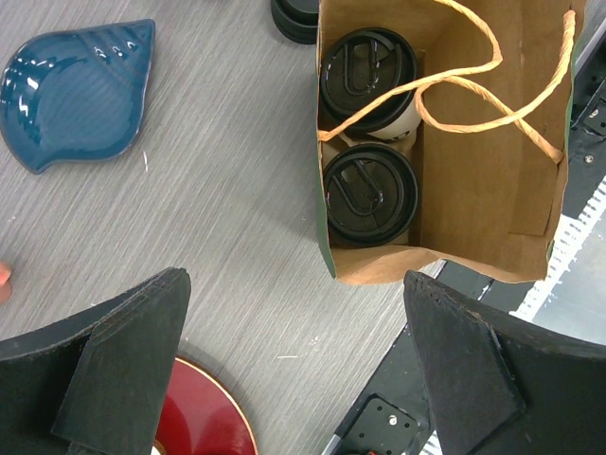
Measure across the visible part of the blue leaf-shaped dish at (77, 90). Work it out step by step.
Physical size ≈ 14.6 cm
Edges: (70, 30), (89, 161)
Size in pixels = sqrt((89 - 70)^2 + (161 - 30)^2) = 132 px
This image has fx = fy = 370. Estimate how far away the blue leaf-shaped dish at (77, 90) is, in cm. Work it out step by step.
Depth = focal length * physical size / size in pixels = 370 * 14.6 / 132 = 40.9 cm
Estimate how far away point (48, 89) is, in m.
0.42
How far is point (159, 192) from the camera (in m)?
0.45
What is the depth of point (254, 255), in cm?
45.0
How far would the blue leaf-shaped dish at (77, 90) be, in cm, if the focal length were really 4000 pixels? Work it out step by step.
Depth = focal length * physical size / size in pixels = 4000 * 14.6 / 132 = 442.4 cm
